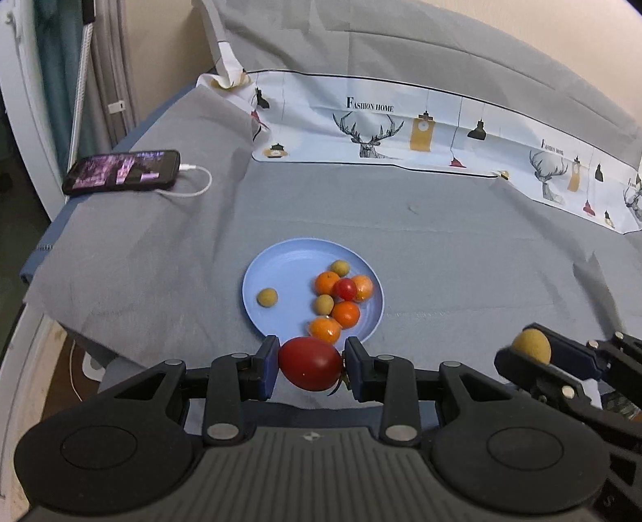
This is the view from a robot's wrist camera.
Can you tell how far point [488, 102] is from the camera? approximately 0.657 m
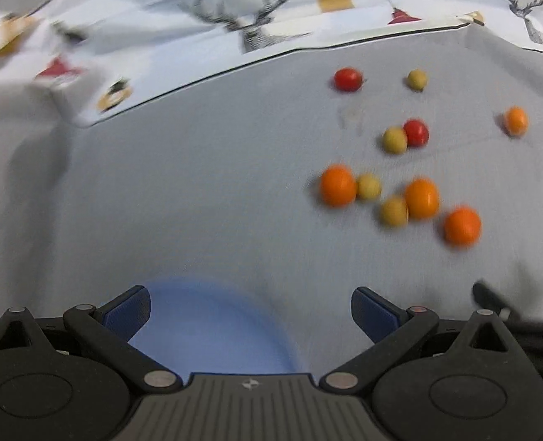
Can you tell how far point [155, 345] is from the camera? approximately 0.231 m
